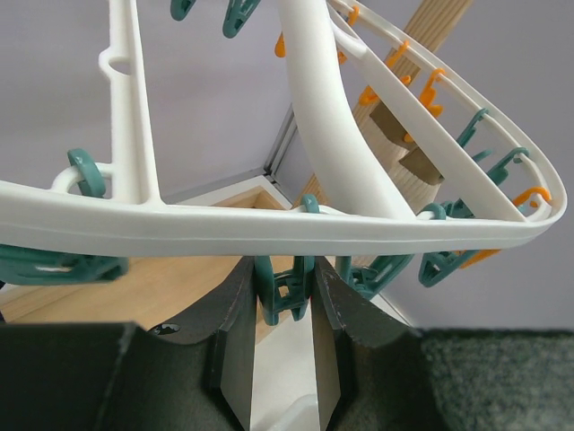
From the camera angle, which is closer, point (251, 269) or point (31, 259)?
point (31, 259)

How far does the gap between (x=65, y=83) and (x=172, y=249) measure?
17.32 inches

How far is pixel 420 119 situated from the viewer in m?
0.215

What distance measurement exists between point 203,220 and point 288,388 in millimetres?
512

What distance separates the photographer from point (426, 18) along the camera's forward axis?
1.351 ft

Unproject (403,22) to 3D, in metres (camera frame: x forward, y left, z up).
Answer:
(0.596, -0.195, 0.338)

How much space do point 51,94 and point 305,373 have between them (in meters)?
0.518

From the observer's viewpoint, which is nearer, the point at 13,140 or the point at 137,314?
the point at 13,140

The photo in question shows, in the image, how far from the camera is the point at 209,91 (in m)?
0.584

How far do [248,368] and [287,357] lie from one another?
490mm

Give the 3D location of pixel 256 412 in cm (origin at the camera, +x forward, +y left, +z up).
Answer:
(48.9, 4.6, -26.7)

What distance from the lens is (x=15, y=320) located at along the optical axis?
445 mm

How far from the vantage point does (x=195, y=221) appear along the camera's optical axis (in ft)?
0.277

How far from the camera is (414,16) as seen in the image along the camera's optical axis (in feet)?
1.383

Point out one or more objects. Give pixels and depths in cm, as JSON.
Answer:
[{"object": "teal pin", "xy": [285, 280], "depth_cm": 13.1}]

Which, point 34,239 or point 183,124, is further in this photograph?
point 183,124

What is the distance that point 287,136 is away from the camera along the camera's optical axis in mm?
827

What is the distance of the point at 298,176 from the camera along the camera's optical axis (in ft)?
2.834
